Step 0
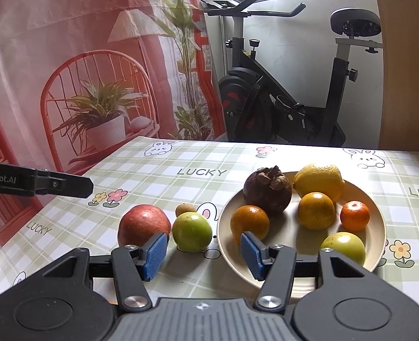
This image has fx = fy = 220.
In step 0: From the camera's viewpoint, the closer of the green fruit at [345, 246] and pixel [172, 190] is the green fruit at [345, 246].
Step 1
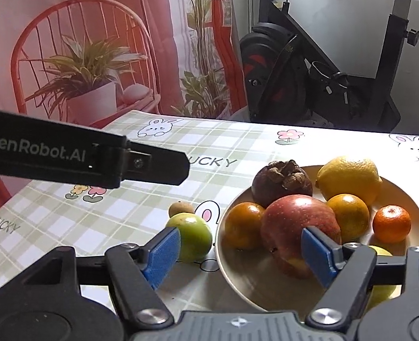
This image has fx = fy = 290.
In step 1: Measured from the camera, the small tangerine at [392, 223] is 0.220 m away.
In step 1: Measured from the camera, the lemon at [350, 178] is 0.258 m away.
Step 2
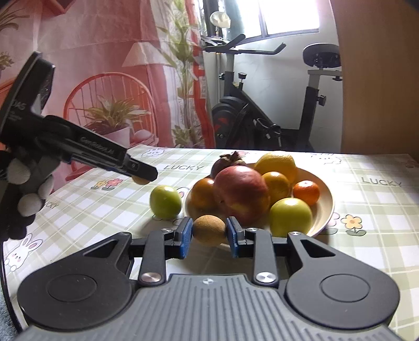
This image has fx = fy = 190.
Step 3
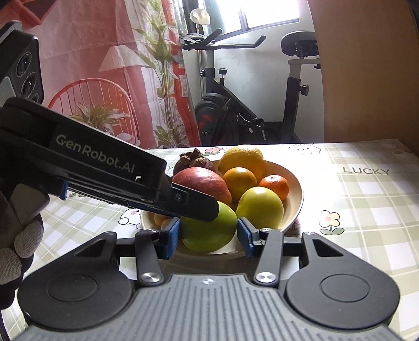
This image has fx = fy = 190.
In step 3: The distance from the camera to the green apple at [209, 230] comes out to 0.126 m.
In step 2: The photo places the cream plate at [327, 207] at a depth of 0.200 m.
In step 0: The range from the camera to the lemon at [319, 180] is 0.251 m.
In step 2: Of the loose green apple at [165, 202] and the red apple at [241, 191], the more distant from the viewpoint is the loose green apple.
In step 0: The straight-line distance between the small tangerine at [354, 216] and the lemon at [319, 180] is 0.061 m.
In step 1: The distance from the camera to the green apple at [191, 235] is 0.258 m.
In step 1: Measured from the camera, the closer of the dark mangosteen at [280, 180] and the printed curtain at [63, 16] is the dark mangosteen.
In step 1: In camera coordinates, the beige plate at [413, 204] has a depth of 0.233 m.
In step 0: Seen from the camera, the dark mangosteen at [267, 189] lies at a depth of 0.253 m.
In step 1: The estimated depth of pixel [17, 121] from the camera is 0.073 m.
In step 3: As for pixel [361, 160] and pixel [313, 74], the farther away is pixel [313, 74].
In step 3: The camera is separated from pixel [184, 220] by 0.129 m.
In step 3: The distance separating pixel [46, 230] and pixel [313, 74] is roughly 1.358 m.
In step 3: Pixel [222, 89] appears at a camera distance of 1.131 m.
